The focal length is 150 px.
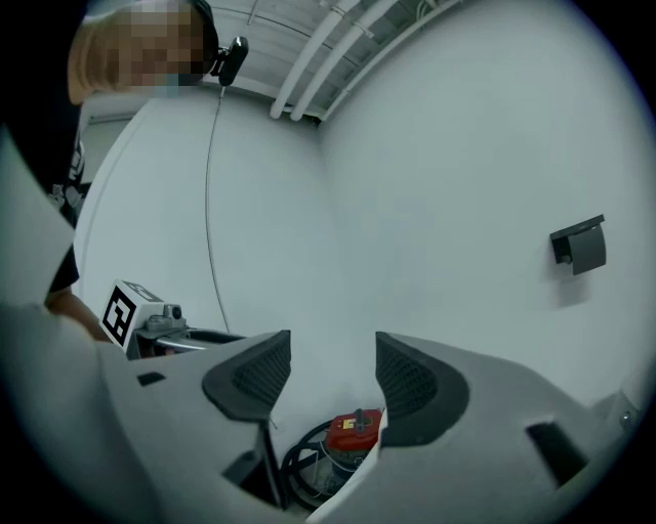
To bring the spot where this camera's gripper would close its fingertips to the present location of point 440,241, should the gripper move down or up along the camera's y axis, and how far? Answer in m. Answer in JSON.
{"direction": "up", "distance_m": 0.120}

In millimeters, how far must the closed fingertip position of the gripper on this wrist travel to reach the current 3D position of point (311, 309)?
770

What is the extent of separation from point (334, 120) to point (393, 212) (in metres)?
1.124

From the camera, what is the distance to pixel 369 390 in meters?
0.813

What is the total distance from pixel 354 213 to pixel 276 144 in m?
0.818

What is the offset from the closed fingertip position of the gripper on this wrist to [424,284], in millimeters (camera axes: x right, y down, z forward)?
(428, 66, 508)

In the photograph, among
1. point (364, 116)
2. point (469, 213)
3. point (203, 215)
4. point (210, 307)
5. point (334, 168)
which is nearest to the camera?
point (469, 213)

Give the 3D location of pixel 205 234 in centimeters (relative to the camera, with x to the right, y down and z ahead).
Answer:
(-58.1, -10.4, 61.1)

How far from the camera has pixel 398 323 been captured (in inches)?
27.93

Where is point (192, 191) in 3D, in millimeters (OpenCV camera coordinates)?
(-701, -334, 603)

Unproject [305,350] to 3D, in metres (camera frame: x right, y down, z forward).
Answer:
(-0.123, 0.497, 0.742)

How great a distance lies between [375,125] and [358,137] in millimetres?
162

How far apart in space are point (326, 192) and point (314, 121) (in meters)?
1.065

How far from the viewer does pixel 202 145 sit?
26.29 inches

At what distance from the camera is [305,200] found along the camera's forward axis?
102.7 cm

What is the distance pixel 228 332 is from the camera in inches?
22.14

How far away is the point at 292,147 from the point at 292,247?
0.876 metres

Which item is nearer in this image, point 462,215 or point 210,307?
point 462,215

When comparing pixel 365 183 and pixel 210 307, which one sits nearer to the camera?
pixel 210 307

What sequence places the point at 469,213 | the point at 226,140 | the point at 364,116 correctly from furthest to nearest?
1. the point at 364,116
2. the point at 226,140
3. the point at 469,213

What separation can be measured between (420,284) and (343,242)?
0.563 metres

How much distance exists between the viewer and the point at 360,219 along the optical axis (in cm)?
93.1

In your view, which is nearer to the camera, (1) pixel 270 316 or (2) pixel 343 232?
(1) pixel 270 316

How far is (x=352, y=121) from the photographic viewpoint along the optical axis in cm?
96.6

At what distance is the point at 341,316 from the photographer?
37.09 inches

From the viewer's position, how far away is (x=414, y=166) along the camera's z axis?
632mm

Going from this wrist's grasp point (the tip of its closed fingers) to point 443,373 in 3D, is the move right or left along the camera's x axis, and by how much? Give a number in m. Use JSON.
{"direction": "right", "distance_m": 0.051}
